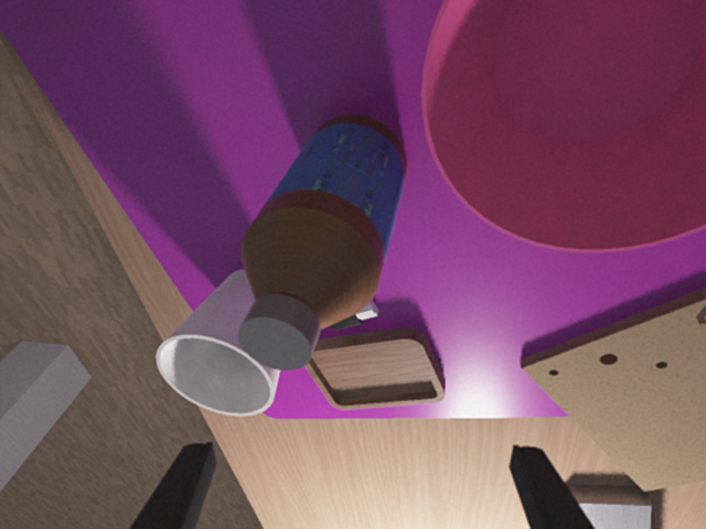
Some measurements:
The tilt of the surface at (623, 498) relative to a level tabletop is 89°.
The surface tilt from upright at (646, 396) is 90°.
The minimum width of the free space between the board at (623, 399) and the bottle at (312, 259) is 17.6 cm.
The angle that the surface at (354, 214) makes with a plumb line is 0°.
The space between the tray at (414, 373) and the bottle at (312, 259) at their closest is 11.4 cm.
